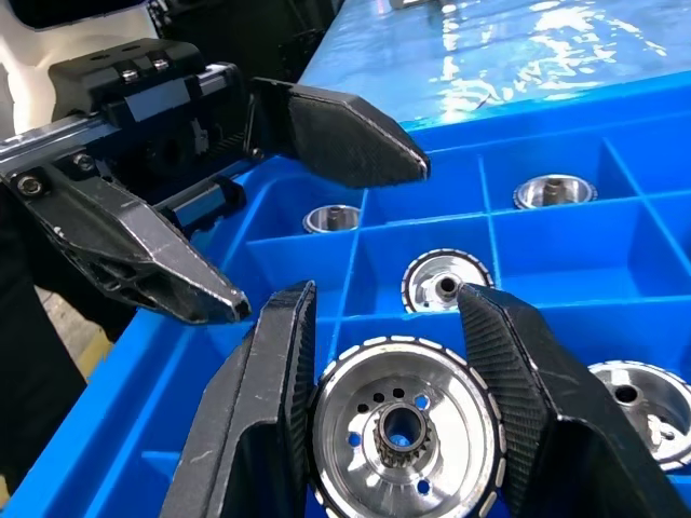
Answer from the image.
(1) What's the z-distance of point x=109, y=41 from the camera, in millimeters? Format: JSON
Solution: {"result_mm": 134}
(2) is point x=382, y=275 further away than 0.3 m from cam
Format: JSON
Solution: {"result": false}
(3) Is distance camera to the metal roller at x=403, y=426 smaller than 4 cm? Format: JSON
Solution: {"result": false}
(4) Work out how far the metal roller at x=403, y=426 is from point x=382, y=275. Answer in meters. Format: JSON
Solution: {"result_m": 0.113}
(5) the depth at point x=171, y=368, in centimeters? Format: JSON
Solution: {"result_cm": 13.8}
